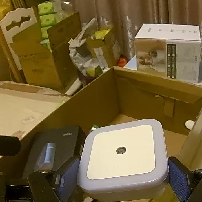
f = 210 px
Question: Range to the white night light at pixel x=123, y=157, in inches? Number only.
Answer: 5.0

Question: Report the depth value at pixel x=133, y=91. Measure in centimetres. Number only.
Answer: 45.4

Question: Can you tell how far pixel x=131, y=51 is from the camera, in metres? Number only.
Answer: 1.742

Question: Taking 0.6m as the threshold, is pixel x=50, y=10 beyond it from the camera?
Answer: yes

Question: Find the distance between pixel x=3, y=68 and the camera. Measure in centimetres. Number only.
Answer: 162.6

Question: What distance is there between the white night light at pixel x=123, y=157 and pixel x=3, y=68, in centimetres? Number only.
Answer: 172.8

